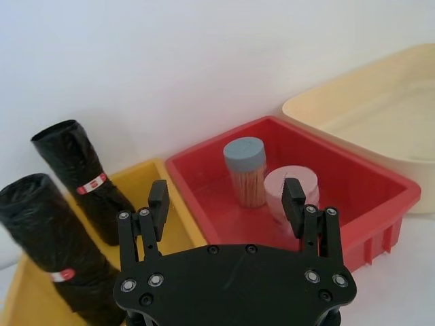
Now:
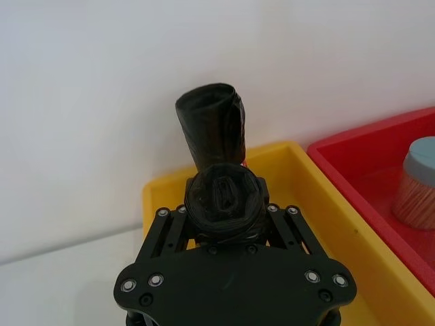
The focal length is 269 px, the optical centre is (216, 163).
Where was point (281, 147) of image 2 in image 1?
[146, 164]
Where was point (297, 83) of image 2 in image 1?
[145, 114]
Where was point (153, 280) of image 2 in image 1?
on the gripper
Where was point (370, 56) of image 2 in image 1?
[199, 90]
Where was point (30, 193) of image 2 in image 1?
out of view
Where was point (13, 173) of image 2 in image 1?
out of view
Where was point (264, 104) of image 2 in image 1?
[121, 132]
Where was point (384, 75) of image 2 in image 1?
[216, 102]
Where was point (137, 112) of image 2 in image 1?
[13, 147]
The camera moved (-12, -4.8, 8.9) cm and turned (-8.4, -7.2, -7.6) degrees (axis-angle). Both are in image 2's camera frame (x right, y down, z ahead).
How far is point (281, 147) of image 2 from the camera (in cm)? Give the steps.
Same point in image 1: (146, 164)
Lens distortion: small
Without the rotation = (146, 164) rotated by (8.4, 7.2, 7.6) degrees = (184, 118)
Shift in x = 184 - 281 = -97 px
Pixels from centre = 184 - 216 = -32 px
Depth = (focal length × move right - pixels from centre × move ahead) / shift = (269 × (-12) - (-32) × 8.9) / (-97) = (-3228 - (-284.8)) / (-97) = -2943.2 / (-97) = 30.3 cm
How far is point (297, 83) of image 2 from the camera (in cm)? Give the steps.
Same point in image 1: (145, 114)
Lens distortion: small
Without the rotation = (145, 114) rotated by (8.4, 7.2, 7.6) degrees = (188, 67)
Shift in x = 188 - 297 = -109 px
Pixels from centre = 188 - 216 = -28 px
Depth = (focal length × move right - pixels from centre × move ahead) / shift = (269 × (-12) - (-28) × 8.9) / (-109) = (-3228 - (-249.2)) / (-109) = -2978.8 / (-109) = 27.3 cm
